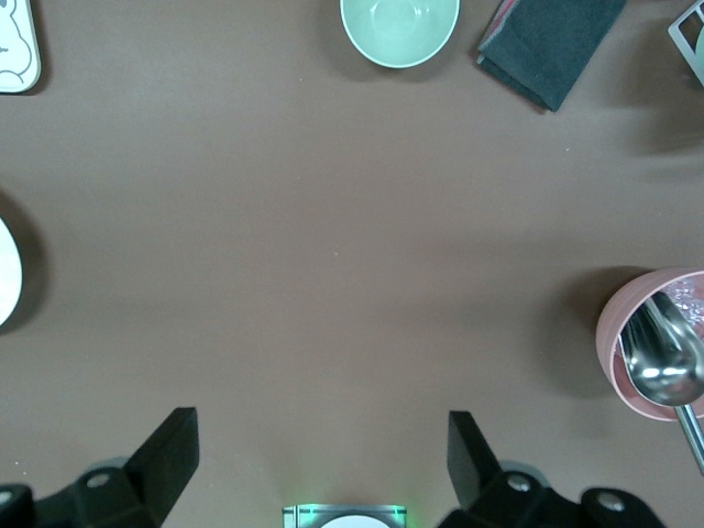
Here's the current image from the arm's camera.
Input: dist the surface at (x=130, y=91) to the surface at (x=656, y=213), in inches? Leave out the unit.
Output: 26.1
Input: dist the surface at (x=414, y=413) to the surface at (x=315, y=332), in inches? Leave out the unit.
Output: 7.4
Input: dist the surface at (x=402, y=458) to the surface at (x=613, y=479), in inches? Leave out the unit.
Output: 13.0
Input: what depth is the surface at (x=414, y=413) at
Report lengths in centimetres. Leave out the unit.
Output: 61.4
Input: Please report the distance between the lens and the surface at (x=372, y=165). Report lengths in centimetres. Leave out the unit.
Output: 51.8
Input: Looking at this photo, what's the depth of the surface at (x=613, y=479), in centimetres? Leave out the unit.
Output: 65.0
